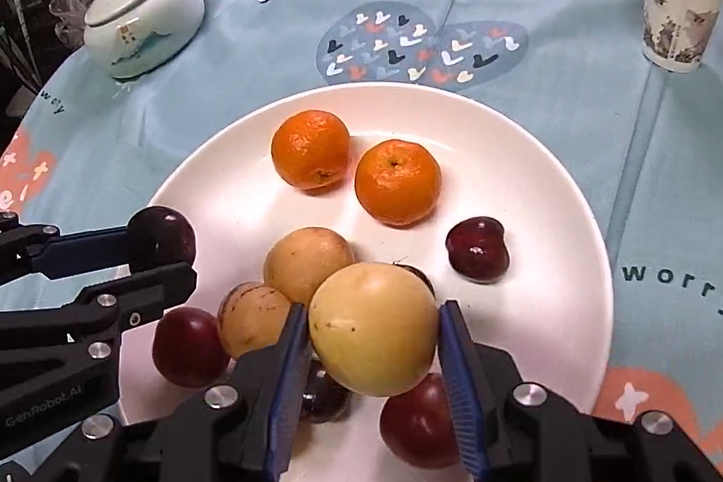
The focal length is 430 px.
the dark purple fruit at <474, 242> z-depth:
19.6 cm
the dark purple fruit at <474, 242> - width:
2.7 cm
the round orange-tan fruit at <396, 172> width:
4.4 cm
the round orange-tan fruit at <396, 172> depth:
21.2 cm
